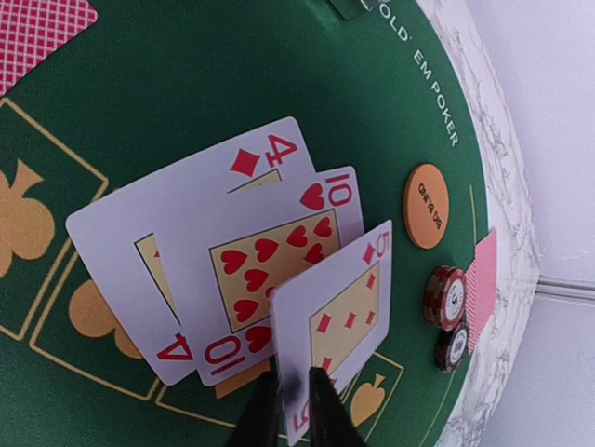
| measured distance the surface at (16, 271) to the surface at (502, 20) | 0.427 m. |
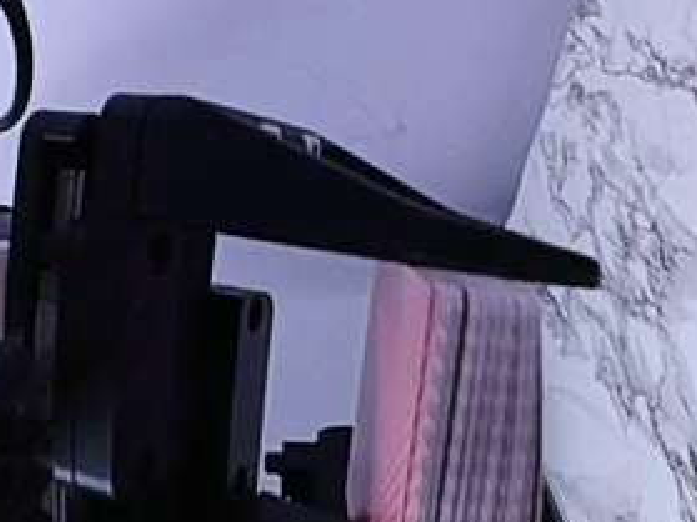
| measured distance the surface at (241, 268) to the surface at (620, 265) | 0.328 m. |
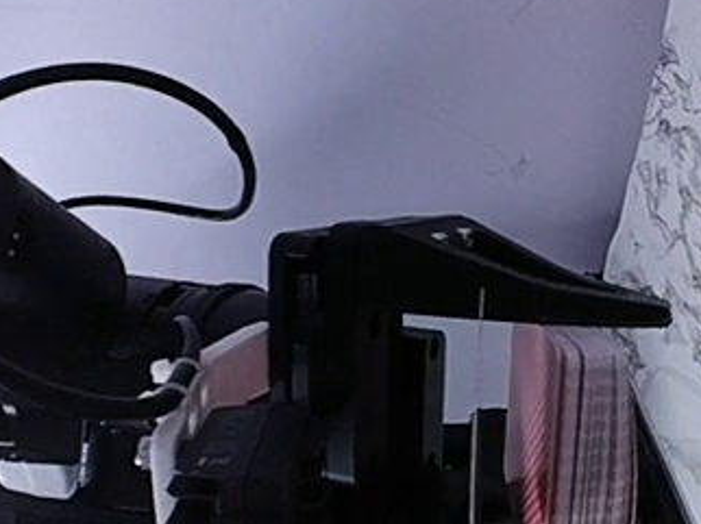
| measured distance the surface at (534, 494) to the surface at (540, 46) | 0.465 m. |
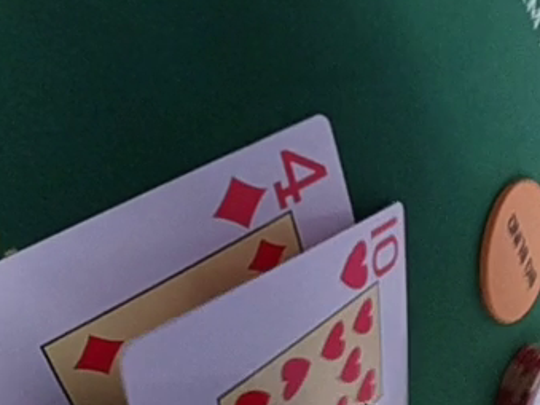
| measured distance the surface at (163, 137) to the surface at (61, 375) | 0.045 m. |
